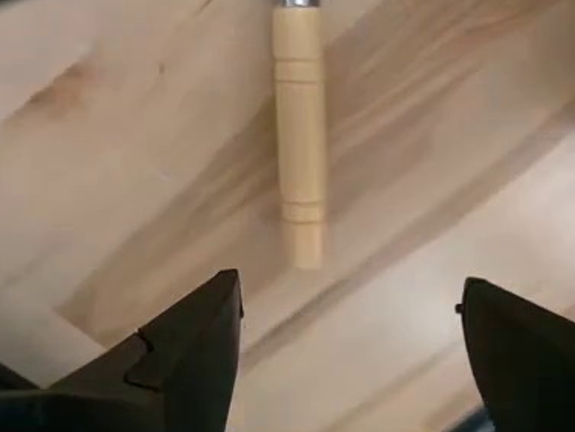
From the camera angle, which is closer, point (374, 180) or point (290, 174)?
point (290, 174)

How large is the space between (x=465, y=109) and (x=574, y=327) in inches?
6.01

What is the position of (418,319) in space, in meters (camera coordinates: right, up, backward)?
(0.069, -0.055, -0.256)

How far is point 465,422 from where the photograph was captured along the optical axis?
11.86 inches

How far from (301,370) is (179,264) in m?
0.09

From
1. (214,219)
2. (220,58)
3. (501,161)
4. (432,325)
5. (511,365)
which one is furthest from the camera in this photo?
(432,325)

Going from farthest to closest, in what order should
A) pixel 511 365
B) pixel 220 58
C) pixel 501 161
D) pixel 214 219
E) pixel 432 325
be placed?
pixel 432 325, pixel 501 161, pixel 214 219, pixel 220 58, pixel 511 365

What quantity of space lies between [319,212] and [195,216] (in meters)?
0.05

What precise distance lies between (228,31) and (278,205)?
7.1 centimetres

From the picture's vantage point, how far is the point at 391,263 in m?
0.24

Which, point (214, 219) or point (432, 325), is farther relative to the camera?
point (432, 325)

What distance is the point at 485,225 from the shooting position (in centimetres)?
24.1

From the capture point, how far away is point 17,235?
7.31 inches

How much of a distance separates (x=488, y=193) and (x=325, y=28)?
0.11 m

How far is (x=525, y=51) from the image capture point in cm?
20.7

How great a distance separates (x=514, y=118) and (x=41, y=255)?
0.21m

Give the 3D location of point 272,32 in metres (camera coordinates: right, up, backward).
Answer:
(-0.005, 0.066, -0.178)

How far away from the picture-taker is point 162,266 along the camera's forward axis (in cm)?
20.6

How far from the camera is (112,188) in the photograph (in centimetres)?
18.7

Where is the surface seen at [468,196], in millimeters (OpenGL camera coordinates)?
(87, 10, -231)

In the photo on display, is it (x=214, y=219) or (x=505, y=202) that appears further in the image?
(x=505, y=202)

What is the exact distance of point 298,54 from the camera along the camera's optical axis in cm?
17.1

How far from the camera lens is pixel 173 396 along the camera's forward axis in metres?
0.07
